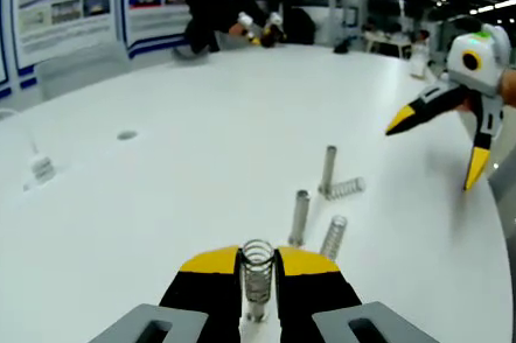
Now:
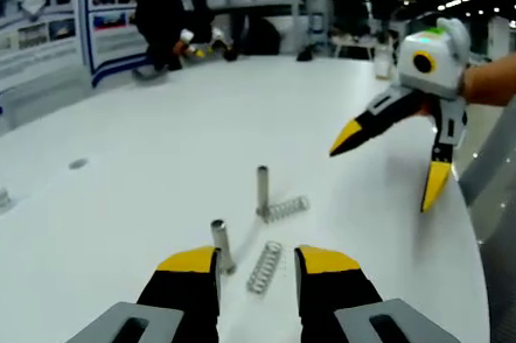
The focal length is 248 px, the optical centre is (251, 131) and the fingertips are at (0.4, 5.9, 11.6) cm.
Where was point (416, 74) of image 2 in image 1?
[464, 70]
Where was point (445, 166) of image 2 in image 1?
[485, 152]
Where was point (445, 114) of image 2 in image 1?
[485, 109]
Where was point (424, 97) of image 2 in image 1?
[467, 92]
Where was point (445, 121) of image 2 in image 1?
[485, 115]
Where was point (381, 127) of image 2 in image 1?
[428, 115]
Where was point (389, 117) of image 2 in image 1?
[436, 107]
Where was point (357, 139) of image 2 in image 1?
[410, 122]
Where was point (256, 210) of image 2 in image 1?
[318, 187]
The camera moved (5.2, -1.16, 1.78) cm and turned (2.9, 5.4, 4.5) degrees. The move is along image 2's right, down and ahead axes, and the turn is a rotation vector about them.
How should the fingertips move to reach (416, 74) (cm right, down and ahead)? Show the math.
Same point in image 1: (464, 70)
Lens distortion: too large to triangulate
Depth by eye ~ 21.9 cm
Right of the camera ~ 17.7 cm
Down from the camera ~ -6.2 cm
Offset = (right, down, depth) - fingertips = (17.7, -6.2, 21.9) - (0.4, 5.9, 11.6) = (17.3, -12.1, 10.3) cm
Is that point where the fingertips would close? no
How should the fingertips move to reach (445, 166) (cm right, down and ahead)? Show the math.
Same point in image 1: (485, 152)
Lens distortion: too large to triangulate
Depth by eye ~ 17.9 cm
Right of the camera ~ 18.2 cm
Down from the camera ~ 3.3 cm
Offset = (right, down, depth) - fingertips = (18.2, 3.3, 17.9) - (0.4, 5.9, 11.6) = (17.8, -2.6, 6.3) cm
Is that point where the fingertips would close? no
